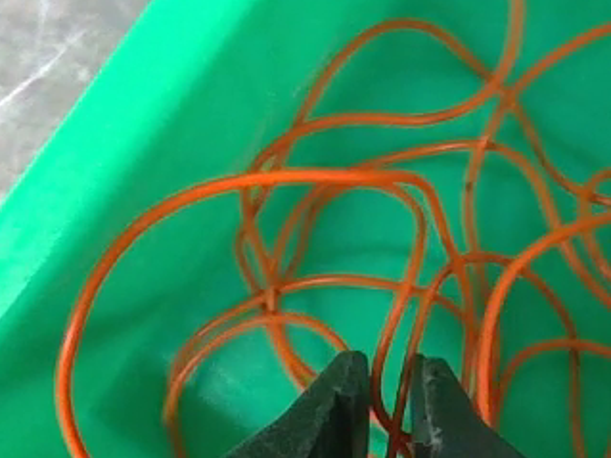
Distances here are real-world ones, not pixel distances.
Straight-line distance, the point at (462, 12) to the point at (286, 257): 0.062 meters.
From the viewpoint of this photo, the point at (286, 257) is 0.175 meters away.
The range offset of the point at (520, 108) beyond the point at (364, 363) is 0.025 meters.
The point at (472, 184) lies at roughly 0.170 meters from the camera.
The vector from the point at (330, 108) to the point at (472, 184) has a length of 0.033 meters.
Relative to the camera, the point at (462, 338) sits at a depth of 0.171 meters.
